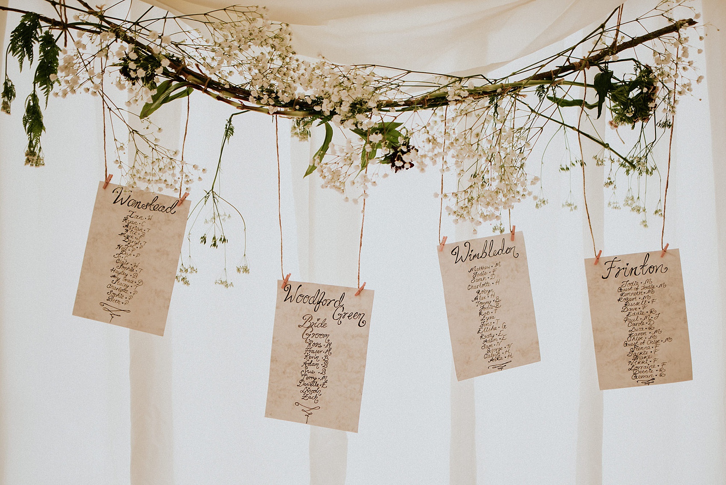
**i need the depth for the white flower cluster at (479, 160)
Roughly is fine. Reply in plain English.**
The camera is separated from the white flower cluster at (479, 160) by 88 centimeters.

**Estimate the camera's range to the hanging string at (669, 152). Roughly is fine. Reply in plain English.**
The range from the camera to the hanging string at (669, 152) is 82 centimeters.

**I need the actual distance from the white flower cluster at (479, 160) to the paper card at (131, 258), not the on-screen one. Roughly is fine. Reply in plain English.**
The straight-line distance between the white flower cluster at (479, 160) and the paper card at (131, 258) is 54 centimeters.

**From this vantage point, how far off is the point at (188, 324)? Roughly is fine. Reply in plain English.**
The distance between the lens and the point at (188, 324) is 113 centimeters.

